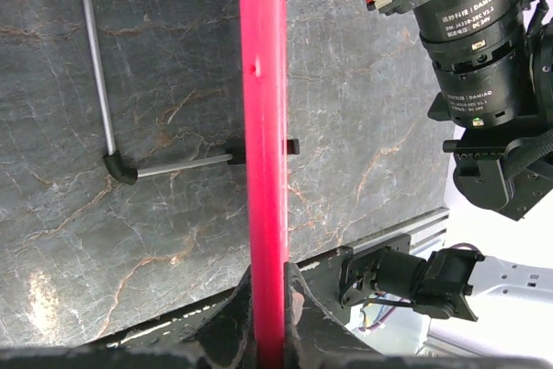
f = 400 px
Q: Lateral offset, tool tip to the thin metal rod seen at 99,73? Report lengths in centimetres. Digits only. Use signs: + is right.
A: -10.2
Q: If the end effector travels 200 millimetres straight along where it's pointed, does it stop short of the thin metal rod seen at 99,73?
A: No
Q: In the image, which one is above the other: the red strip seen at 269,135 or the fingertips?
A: The red strip seen at 269,135
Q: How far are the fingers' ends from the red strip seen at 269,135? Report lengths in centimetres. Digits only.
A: 8.9
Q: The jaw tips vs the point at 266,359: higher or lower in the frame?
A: Higher
